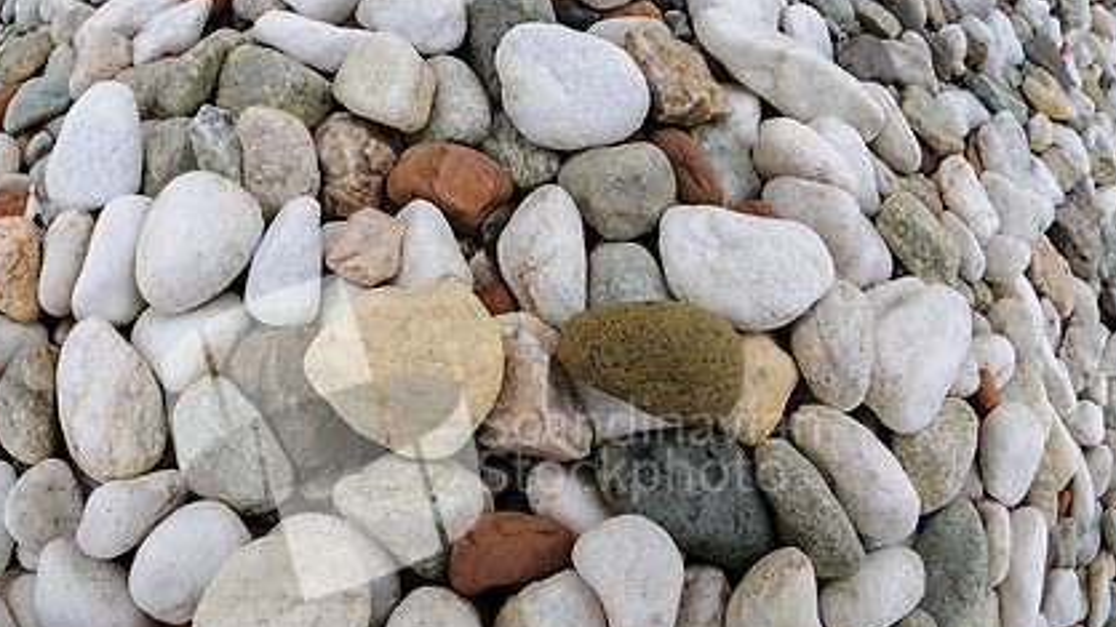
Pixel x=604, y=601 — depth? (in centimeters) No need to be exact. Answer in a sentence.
Pixel x=604, y=601 appears at a camera distance of 29 cm.
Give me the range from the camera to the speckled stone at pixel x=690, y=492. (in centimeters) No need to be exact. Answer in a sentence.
The camera's distance to the speckled stone at pixel x=690, y=492 comes out to 30 cm.
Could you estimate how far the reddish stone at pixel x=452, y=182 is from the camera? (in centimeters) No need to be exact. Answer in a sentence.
The picture puts the reddish stone at pixel x=452, y=182 at a depth of 33 cm.
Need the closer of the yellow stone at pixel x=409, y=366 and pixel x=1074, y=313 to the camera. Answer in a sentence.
Between the yellow stone at pixel x=409, y=366 and pixel x=1074, y=313, the one closer to the camera is the yellow stone at pixel x=409, y=366.
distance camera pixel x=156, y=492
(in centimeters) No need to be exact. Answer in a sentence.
Looking through the camera, pixel x=156, y=492 is about 31 cm away.
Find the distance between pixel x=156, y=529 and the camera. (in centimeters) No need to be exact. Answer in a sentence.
Pixel x=156, y=529 is at a depth of 31 cm.
